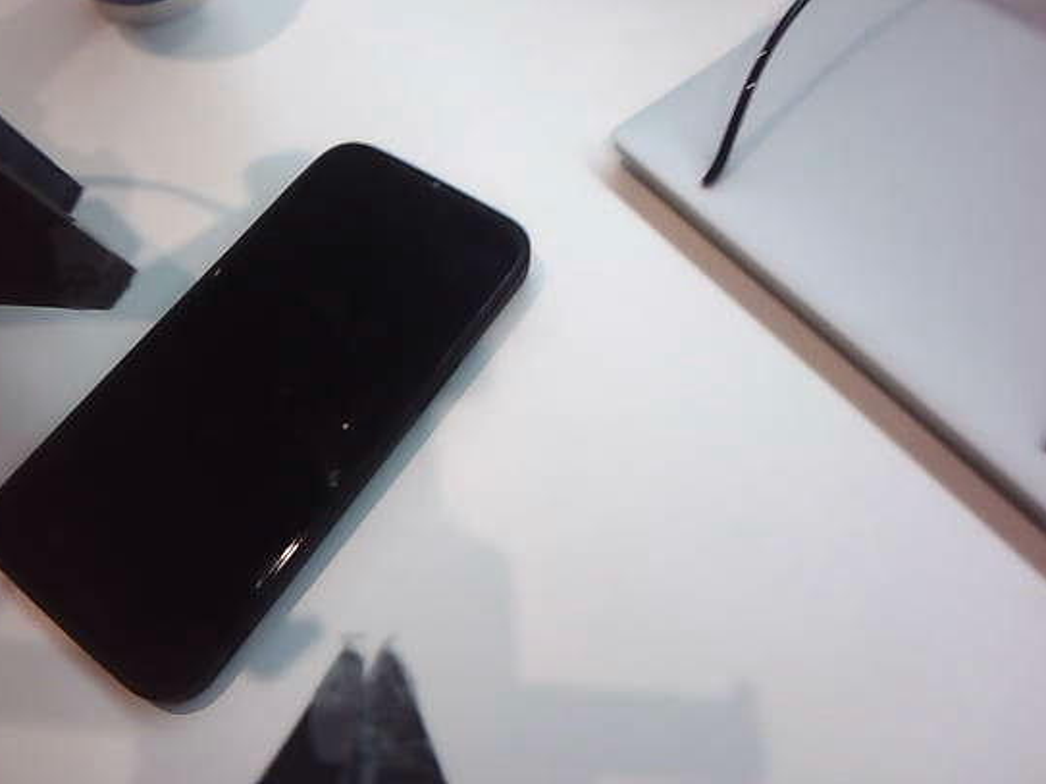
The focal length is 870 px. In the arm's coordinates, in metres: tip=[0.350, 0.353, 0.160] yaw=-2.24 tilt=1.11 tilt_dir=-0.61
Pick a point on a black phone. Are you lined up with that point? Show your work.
Black phone: pixel (183, 494)
Going straight down, the gripper lands at: (473, 768)
Offset right in the image ~ -0.078 m
Offset up in the image ~ 0.063 m
Image right, in the arm's axes = (cos(yaw), sin(yaw)) = (cos(-2.24), sin(-2.24)) = (-0.620, -0.784)
Image up, in the arm's axes = (-sin(yaw), cos(yaw)) = (0.784, -0.620)
Move = offset right * image right + offset up * image up = -0.078 * (-0.620, -0.784) + 0.063 * (0.784, -0.620) = (0.098, 0.022) m
New position = tip + move = (0.350, 0.353) + (0.098, 0.022) = (0.448, 0.375) m
Length of the move = sqrt(0.098**2 + 0.022**2) = 0.100 m
Lined up (within 0.02 m)? 0.100 >= 0.02, so no
